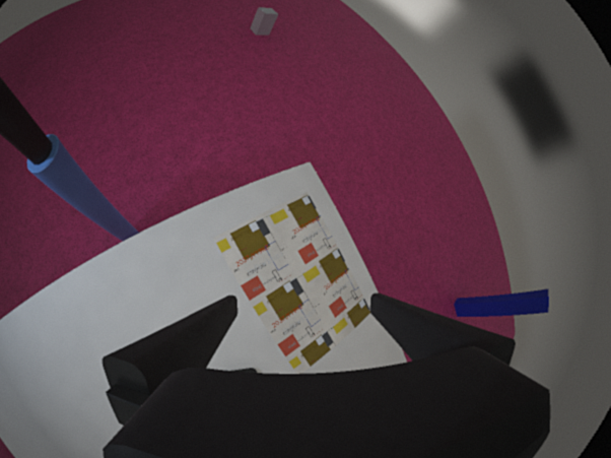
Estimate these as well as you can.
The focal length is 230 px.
In the wrist camera image, the vertical offset of the surface at [196, 249] from the gripper's pointing line is three centimetres up.
The lateral correction needed for the surface at [196, 249] is to the left.
The approach-axis offset between the TCP and the sheet of paper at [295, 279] is twenty-six centimetres.
The surface at [200, 252] is positioned to the gripper's left.
The gripper's remaining advance to be level with the surface at [200, 252] is twenty-one centimetres.
Going by the hand-eye camera, the hand must shift toward the surface at [200, 252] up.
The off-center distance of the surface at [109, 269] from the gripper centerline is thirty centimetres left.
